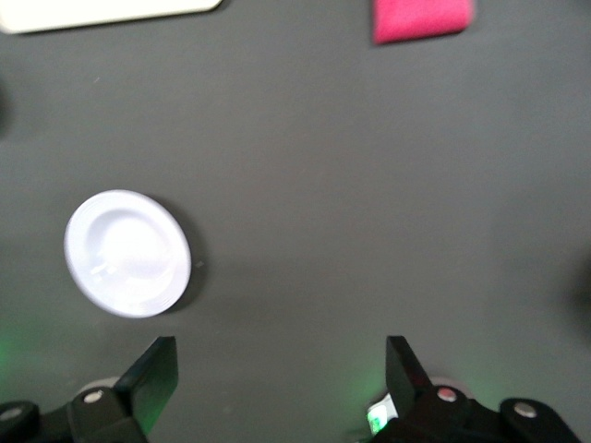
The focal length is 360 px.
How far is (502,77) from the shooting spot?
47.8cm

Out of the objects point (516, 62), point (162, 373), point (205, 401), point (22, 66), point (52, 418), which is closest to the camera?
point (52, 418)

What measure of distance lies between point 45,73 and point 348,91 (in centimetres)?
48.4

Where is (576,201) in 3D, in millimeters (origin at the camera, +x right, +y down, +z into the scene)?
(397, -30, 504)

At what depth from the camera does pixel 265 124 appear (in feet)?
1.76

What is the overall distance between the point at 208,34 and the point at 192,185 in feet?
0.74

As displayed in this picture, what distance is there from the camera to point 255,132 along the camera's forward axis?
0.54 m

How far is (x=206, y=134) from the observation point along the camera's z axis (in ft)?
1.82

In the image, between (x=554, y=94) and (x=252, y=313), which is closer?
(x=554, y=94)

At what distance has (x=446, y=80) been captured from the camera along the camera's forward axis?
0.49m

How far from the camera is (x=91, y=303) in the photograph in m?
0.67

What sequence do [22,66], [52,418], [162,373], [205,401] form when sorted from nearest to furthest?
[52,418] → [162,373] → [22,66] → [205,401]

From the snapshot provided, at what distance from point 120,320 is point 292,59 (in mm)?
553

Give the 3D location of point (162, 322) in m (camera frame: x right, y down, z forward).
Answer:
(-0.249, 0.184, 0.655)

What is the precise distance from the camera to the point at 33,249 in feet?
2.16

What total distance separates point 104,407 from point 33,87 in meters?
0.67

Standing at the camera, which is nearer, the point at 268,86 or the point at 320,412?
the point at 268,86

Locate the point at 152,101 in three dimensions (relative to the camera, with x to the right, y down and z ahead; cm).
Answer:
(-22.6, -19.0, 55.3)

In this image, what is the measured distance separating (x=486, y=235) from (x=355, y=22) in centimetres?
36.1

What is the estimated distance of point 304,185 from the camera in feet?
1.81

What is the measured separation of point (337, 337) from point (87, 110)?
557 mm

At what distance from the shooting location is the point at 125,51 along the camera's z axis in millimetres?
539
